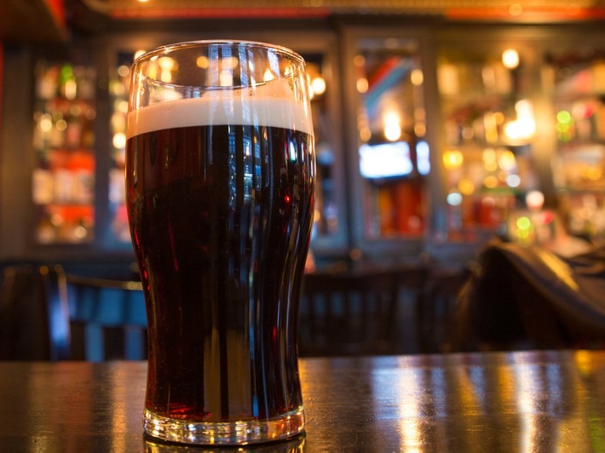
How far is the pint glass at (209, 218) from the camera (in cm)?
42.7
